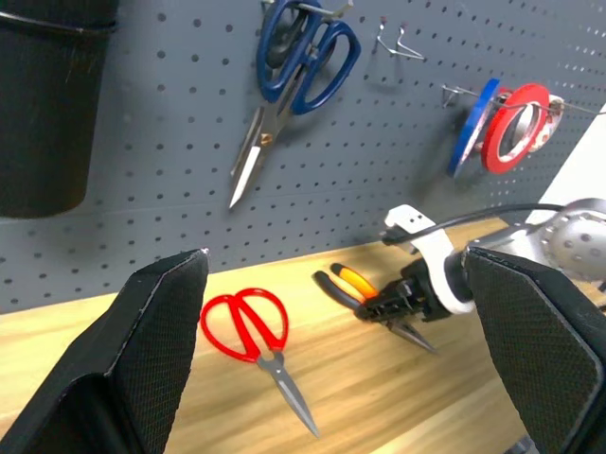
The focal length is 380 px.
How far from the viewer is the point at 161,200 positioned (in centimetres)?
33.8

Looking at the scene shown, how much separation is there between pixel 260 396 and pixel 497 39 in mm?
453

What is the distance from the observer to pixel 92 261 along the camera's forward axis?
13.55 inches

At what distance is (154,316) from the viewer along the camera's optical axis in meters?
0.071

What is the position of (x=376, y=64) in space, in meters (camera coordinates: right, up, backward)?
(0.074, 0.159, -0.356)

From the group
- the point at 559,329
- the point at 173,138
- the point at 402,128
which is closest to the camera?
the point at 559,329

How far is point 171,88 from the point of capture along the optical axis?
0.280m

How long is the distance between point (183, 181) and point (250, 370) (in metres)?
0.187

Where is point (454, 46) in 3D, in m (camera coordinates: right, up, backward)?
(0.165, 0.193, -0.389)

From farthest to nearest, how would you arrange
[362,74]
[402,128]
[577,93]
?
[577,93] > [402,128] > [362,74]

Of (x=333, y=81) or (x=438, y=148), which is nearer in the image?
(x=333, y=81)

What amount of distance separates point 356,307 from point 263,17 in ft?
1.018

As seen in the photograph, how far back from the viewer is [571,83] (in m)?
0.541

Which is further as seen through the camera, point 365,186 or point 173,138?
point 365,186

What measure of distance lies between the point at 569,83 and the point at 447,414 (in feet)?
1.652

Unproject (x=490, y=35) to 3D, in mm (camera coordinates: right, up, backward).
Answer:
(212, 214, -404)

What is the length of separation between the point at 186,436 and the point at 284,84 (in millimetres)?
288

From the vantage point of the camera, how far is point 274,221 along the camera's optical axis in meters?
0.424

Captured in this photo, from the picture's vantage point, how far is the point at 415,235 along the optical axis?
367 millimetres

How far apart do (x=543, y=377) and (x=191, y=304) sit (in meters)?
0.077

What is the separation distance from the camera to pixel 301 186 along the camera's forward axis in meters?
0.412

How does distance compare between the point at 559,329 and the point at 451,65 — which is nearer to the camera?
the point at 559,329

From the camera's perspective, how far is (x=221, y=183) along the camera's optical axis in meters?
0.356
